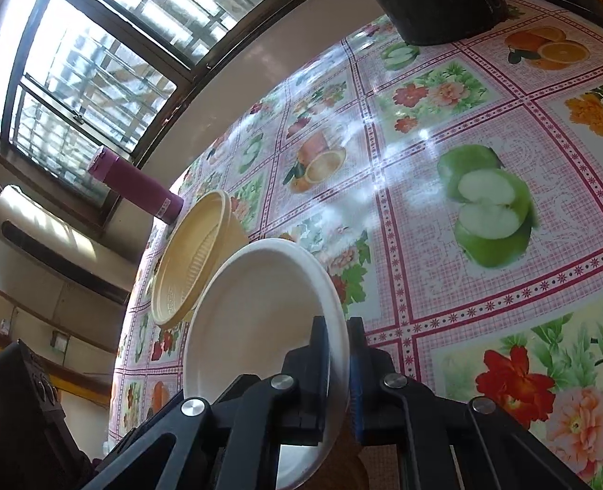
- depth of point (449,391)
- 11 centimetres
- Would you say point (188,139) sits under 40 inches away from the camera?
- no
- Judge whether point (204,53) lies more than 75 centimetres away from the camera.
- yes
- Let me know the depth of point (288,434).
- 7 centimetres
